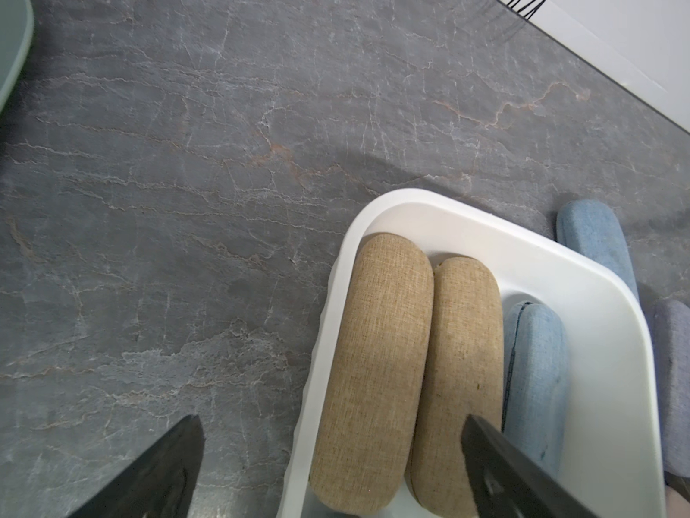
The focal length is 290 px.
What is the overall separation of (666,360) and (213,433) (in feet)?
1.394

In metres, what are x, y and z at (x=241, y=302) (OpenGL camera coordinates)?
(-0.070, -0.027, -0.192)

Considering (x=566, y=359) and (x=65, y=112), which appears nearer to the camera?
(x=65, y=112)

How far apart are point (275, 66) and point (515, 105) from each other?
268 mm

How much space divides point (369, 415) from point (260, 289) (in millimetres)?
102

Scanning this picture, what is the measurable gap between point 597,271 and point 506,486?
8.09 inches

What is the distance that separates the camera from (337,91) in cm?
25.3

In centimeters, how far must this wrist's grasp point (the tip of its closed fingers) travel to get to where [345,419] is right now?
7.9

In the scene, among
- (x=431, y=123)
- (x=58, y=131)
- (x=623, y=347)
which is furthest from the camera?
(x=431, y=123)

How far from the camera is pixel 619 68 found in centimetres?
44.1

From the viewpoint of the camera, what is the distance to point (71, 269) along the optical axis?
0.163 m

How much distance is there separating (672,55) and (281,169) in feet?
1.882

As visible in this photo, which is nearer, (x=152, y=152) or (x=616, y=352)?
(x=152, y=152)

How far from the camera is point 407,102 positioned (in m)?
0.280

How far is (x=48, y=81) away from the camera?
0.177 meters

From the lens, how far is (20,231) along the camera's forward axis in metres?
0.158

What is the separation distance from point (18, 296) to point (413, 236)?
0.775 feet

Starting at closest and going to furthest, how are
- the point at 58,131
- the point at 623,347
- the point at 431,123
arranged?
the point at 58,131
the point at 623,347
the point at 431,123

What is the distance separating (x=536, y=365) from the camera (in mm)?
222

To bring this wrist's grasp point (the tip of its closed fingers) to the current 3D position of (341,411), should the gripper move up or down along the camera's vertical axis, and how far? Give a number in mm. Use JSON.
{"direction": "down", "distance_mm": 31}

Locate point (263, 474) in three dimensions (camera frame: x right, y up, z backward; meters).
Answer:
(-0.051, -0.126, -0.178)

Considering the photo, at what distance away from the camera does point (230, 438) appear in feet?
0.575

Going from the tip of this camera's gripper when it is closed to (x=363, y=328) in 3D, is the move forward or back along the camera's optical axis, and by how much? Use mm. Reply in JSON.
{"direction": "forward", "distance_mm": 85}

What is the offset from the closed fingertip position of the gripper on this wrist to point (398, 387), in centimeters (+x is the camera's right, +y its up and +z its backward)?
(3.6, -2.2, -8.2)

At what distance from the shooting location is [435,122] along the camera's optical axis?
11.32 inches

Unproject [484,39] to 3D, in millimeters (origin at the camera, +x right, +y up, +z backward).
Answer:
(159, 236, -340)

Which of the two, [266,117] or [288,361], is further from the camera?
[266,117]
